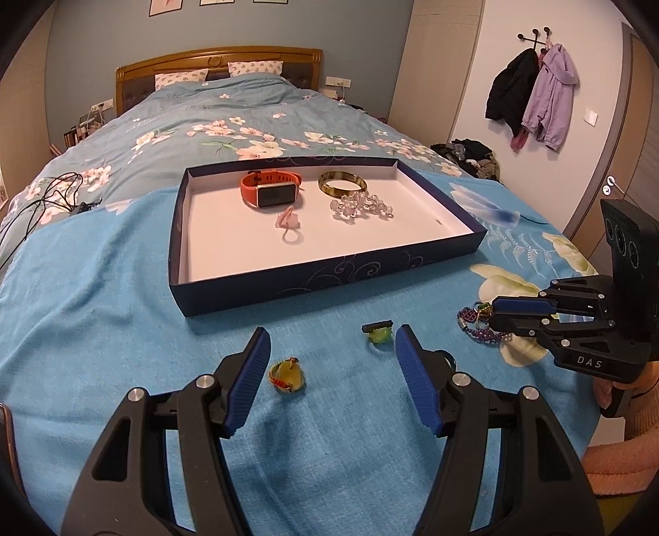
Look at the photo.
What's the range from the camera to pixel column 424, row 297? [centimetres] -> 19.8 cm
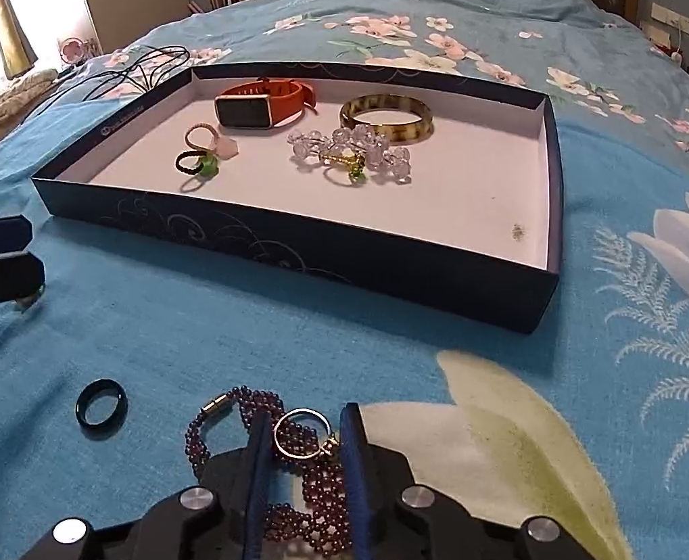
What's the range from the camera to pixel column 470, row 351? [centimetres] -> 14.2 cm
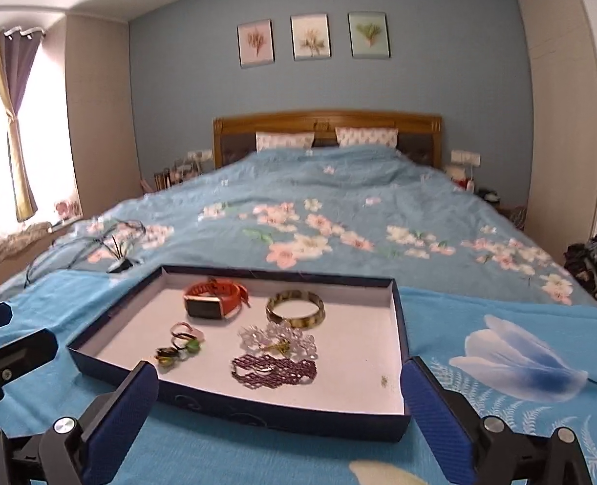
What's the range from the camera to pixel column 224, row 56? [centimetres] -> 213.3 cm
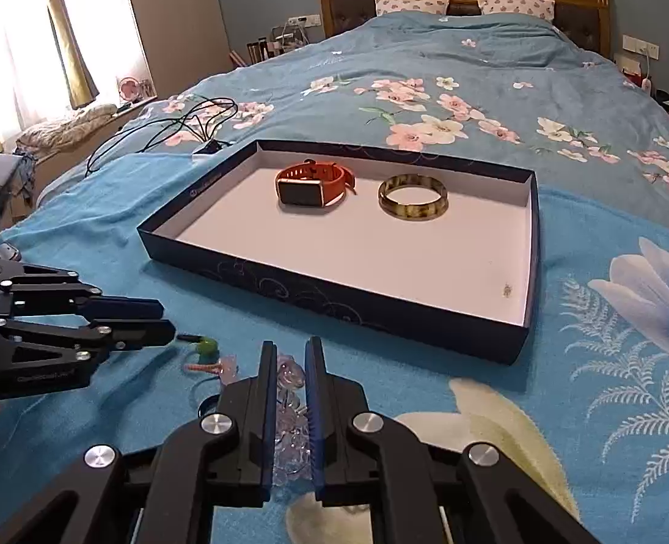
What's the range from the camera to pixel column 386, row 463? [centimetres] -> 6.5 cm
